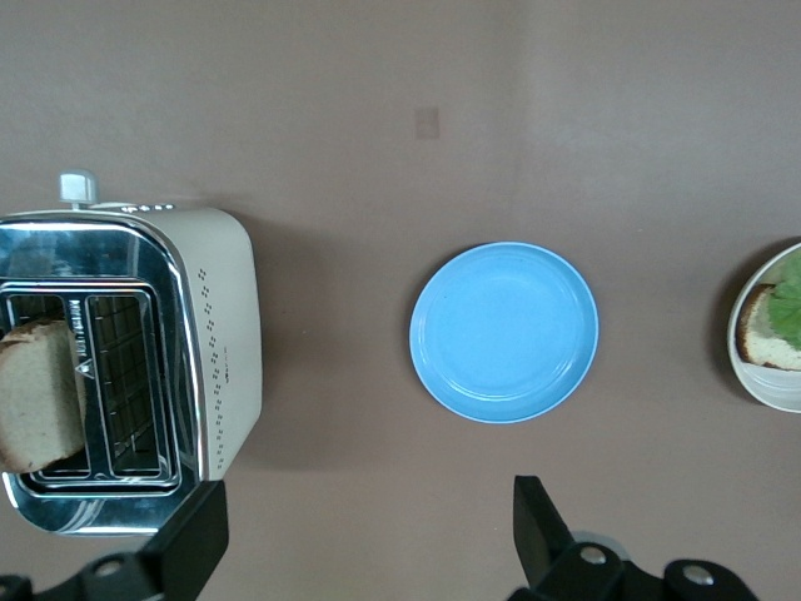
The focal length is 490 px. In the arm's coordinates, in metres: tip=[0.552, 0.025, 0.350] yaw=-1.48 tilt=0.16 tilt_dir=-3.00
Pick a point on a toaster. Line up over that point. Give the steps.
Toaster: pixel (152, 282)
Going straight down, the gripper lands at: (391, 280)
Offset right in the picture ≈ -0.157 m
Offset up in the picture ≈ 0.038 m
Picture right, in the arm's axes = (cos(yaw), sin(yaw)) = (cos(-1.48), sin(-1.48)) = (0.091, -0.996)
Picture up, in the arm's axes = (-sin(yaw), cos(yaw)) = (0.996, 0.091)
Move = offset right × picture right + offset up × picture up = -0.157 × (0.091, -0.996) + 0.038 × (0.996, 0.091) = (0.024, 0.160) m
Goal = tip + move = (0.552, 0.025) + (0.024, 0.160) = (0.576, 0.185) m
Length of the move = √(0.024² + 0.160²) = 0.162 m
Lined up before moving (within 0.02 m)? 0.162 ≥ 0.02, so no
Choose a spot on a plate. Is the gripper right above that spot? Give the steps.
Plate: pixel (505, 319)
Going straight down, the gripper lands at: (391, 280)
Offset right in the picture ≈ 0.120 m
Offset up in the picture ≈ -0.044 m
Picture right, in the arm's axes = (cos(yaw), sin(yaw)) = (cos(-1.48), sin(-1.48)) = (0.091, -0.996)
Picture up, in the arm's axes = (-sin(yaw), cos(yaw)) = (0.996, 0.091)
Move = offset right × picture right + offset up × picture up = 0.120 × (0.091, -0.996) + (-0.044) × (0.996, 0.091) = (-0.033, -0.124) m
Goal = tip + move = (0.552, 0.025) + (-0.033, -0.124) = (0.519, -0.099) m
Length of the move = √((-0.033)² + (-0.124)²) = 0.128 m
Lined up (within 0.02 m)? 0.128 ≥ 0.02, so no
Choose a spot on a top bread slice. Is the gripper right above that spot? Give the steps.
Top bread slice: pixel (43, 403)
Going straight down, the gripper lands at: (391, 280)
Offset right in the picture ≈ -0.241 m
Offset up in the picture ≈ -0.044 m
Picture right, in the arm's axes = (cos(yaw), sin(yaw)) = (cos(-1.48), sin(-1.48)) = (0.091, -0.996)
Picture up, in the arm's axes = (-sin(yaw), cos(yaw)) = (0.996, 0.091)
Move = offset right × picture right + offset up × picture up = -0.241 × (0.091, -0.996) + (-0.044) × (0.996, 0.091) = (-0.066, 0.236) m
Goal = tip + move = (0.552, 0.025) + (-0.066, 0.236) = (0.486, 0.261) m
Length of the move = √((-0.066)² + 0.236²) = 0.245 m
Lined up (within 0.02 m)? 0.245 ≥ 0.02, so no
